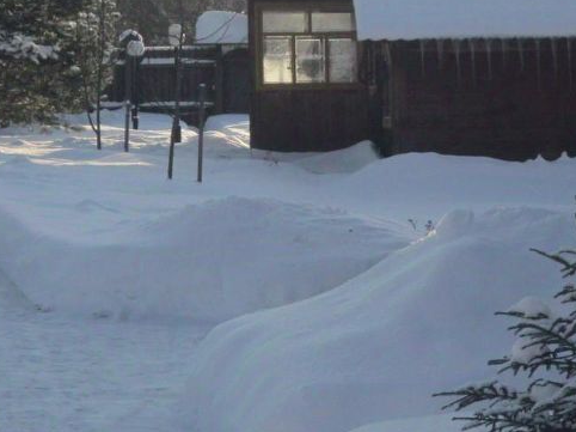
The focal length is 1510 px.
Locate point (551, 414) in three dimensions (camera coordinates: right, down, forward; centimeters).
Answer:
(90, 67, 519)

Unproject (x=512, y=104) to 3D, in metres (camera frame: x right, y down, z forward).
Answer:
(3.71, -1.84, 25.01)

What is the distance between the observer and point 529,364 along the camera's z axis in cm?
536

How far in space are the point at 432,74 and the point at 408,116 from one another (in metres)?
0.80

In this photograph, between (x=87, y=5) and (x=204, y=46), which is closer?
(x=87, y=5)

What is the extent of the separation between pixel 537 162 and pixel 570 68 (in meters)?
2.88

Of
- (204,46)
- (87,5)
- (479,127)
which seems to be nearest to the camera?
(479,127)

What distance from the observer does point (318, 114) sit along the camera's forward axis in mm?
28113

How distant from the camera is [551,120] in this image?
82.1ft

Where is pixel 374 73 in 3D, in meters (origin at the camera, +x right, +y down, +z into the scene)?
(1.57, -2.58, 27.41)

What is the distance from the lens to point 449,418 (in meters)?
6.58

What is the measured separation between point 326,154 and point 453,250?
1878 cm

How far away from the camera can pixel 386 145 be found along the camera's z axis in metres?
26.5

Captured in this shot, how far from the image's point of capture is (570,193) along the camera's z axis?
68.5 ft

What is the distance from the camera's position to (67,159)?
26.6m

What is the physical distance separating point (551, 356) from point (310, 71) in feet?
76.0

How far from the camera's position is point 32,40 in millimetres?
31478

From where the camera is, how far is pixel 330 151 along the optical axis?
28057mm

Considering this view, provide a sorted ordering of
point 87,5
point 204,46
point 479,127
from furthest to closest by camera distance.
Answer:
point 204,46
point 87,5
point 479,127

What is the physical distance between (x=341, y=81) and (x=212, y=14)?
2479 cm

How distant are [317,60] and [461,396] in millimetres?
22644
